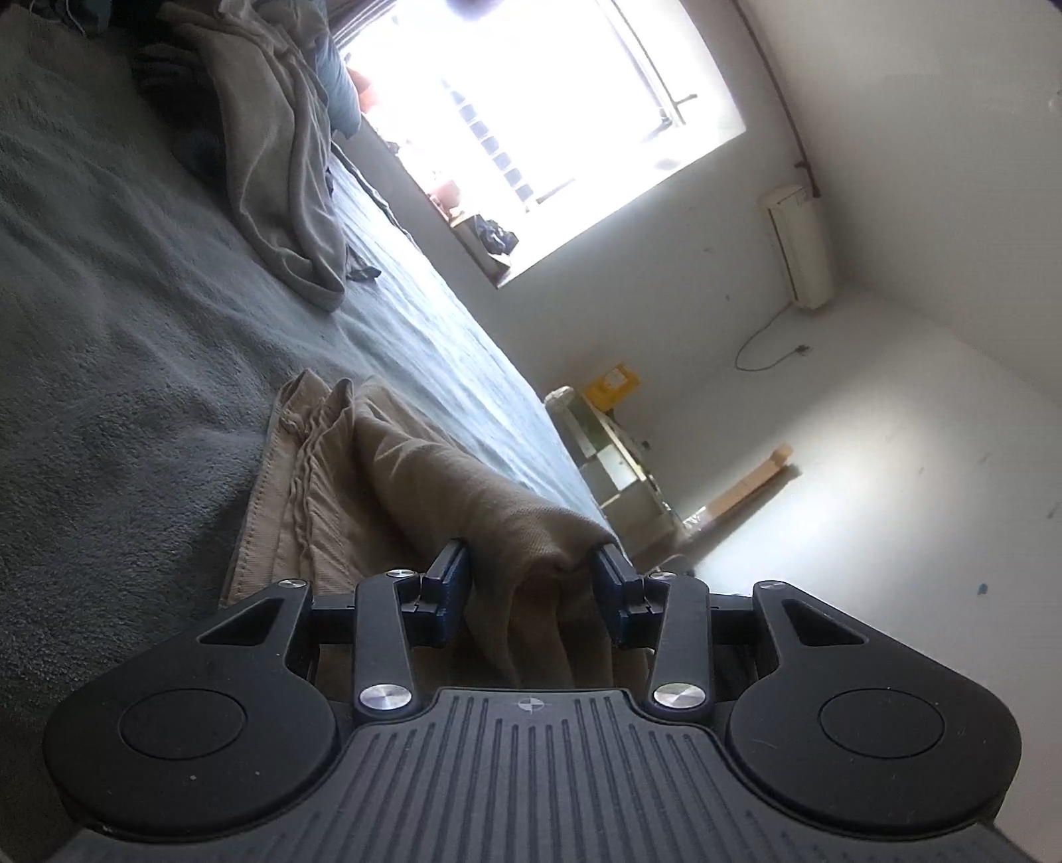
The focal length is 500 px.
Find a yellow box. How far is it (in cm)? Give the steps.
Location: (615, 380)
Opposite edges: (592, 405), (629, 369)
Apparent size = √((629 - 592)² + (405 - 369)²) = 52 px
Actual size ≈ 25.6 cm
Distance from the camera = focal length · actual size / apparent size = 500 · 25.6 / 52 = 246.2 cm
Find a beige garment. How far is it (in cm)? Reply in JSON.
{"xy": [411, 478], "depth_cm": 17.8}
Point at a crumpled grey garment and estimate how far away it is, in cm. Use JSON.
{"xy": [285, 166], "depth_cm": 41.3}
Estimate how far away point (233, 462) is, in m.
0.192
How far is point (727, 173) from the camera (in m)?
2.163
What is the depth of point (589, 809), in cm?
4.1
